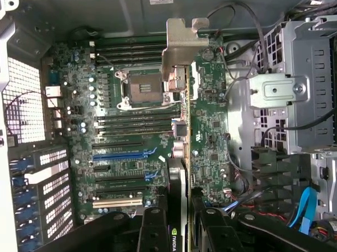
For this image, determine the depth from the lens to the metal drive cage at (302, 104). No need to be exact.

319 mm.

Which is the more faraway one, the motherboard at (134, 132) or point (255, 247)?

It's the motherboard at (134, 132).

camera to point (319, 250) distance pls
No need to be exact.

Its depth is about 76 mm.

